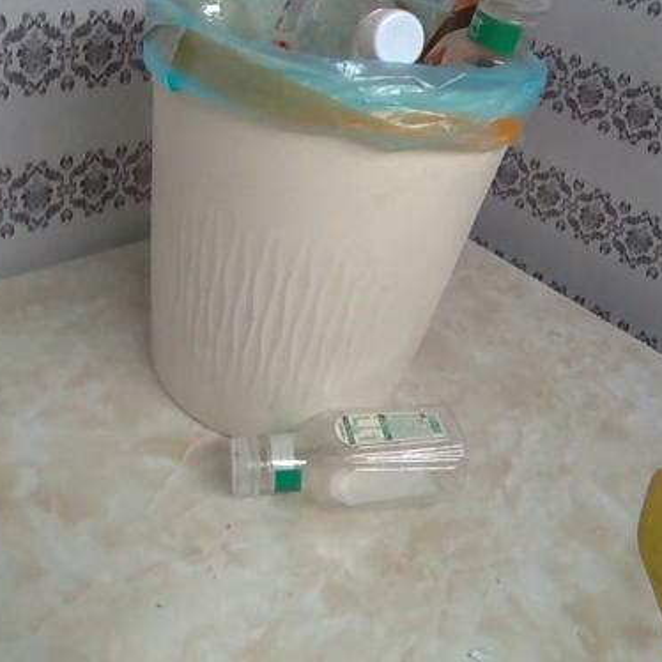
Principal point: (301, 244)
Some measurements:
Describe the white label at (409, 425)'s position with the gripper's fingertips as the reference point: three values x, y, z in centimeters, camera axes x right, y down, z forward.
[7.5, 9.3, 39.5]
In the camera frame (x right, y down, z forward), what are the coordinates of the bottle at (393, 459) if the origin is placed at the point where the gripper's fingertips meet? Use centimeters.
[6.2, 11.2, 38.1]
